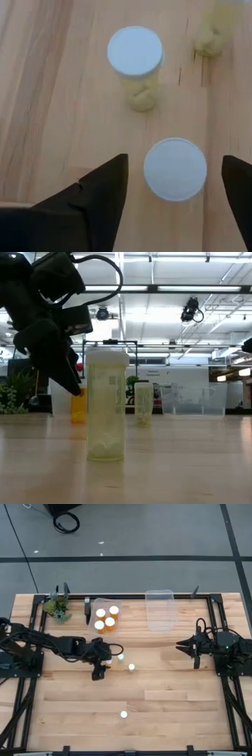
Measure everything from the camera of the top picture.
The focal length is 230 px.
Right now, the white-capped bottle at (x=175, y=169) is 1.5 cm from the gripper tips.
